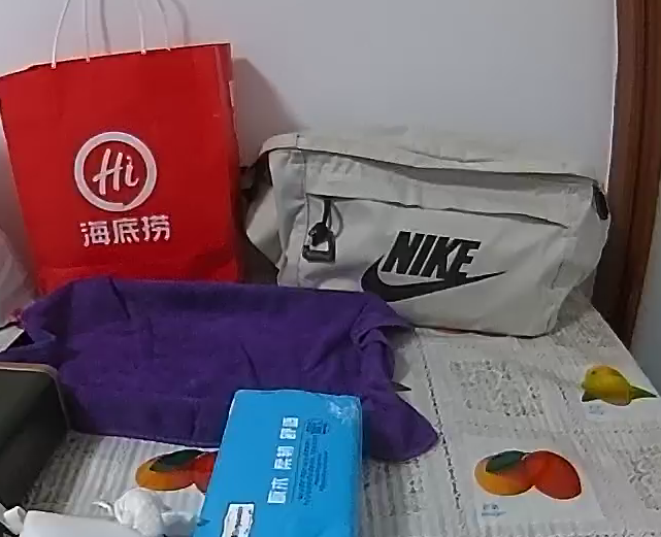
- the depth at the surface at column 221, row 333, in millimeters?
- Roughly 611 millimeters from the viewpoint.
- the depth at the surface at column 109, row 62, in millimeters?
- Roughly 576 millimeters from the viewpoint.
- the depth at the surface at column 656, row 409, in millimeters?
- Roughly 522 millimeters from the viewpoint.
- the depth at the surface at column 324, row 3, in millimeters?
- Roughly 693 millimeters from the viewpoint.
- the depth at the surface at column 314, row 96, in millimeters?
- Roughly 731 millimeters from the viewpoint.
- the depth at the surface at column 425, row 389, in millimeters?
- Roughly 539 millimeters from the viewpoint.
